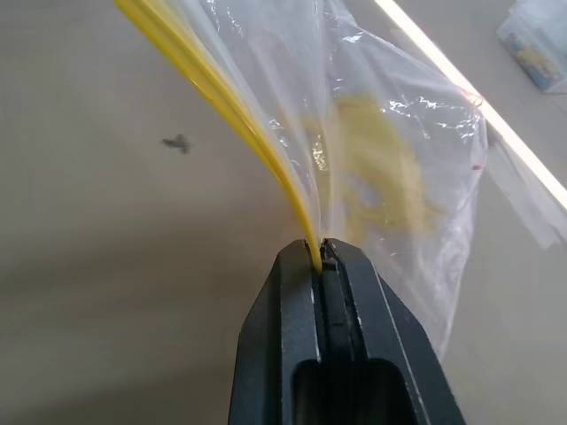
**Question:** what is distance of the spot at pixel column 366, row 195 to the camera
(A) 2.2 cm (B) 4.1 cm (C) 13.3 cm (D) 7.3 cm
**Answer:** C

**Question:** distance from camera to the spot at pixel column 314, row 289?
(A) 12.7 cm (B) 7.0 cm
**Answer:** B

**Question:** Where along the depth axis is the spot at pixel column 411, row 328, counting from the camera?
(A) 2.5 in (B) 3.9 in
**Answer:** A

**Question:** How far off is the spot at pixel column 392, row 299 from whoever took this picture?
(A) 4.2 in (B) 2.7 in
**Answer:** B

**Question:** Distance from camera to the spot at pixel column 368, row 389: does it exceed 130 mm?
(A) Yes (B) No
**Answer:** B

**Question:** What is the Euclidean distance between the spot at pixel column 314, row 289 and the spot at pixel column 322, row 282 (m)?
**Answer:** 0.003 m

